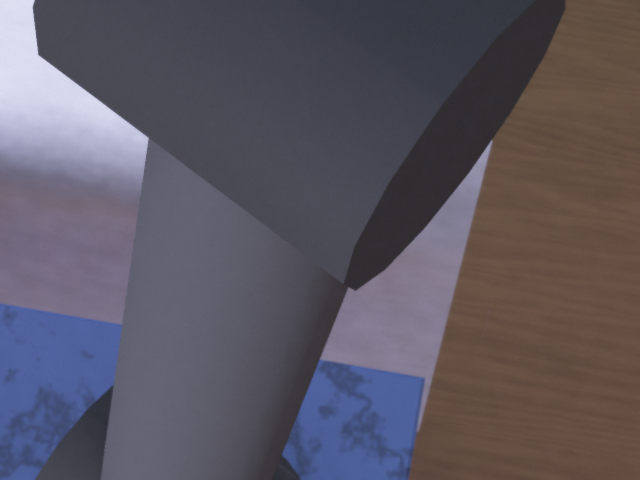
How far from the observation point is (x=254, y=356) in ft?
1.47

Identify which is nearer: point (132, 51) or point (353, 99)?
point (353, 99)

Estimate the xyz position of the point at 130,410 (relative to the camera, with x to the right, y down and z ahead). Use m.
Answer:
(-0.069, 0.062, 0.513)

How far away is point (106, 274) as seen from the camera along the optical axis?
3.389ft

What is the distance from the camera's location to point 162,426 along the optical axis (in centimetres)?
50.2

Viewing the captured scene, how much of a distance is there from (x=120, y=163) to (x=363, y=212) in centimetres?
47.3

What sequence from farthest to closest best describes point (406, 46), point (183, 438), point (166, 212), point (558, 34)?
point (558, 34) → point (183, 438) → point (166, 212) → point (406, 46)

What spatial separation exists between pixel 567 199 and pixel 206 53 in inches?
46.95

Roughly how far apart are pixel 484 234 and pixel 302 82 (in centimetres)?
116.9

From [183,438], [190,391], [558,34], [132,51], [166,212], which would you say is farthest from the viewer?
[558,34]

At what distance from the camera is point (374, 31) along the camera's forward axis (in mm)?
320

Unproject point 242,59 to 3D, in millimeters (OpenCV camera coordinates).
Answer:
(-18, -42, 328)

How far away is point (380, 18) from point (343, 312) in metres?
0.70

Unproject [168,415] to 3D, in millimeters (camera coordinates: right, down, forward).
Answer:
(-53, 61, 492)

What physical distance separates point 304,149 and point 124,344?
188mm

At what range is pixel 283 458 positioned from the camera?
77.5cm

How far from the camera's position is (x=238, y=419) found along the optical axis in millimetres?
488

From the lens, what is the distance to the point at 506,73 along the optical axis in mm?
358

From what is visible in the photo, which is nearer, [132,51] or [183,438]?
[132,51]

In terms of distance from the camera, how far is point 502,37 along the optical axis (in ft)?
1.06

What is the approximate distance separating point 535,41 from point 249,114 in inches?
3.21

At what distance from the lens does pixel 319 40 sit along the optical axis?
12.68 inches
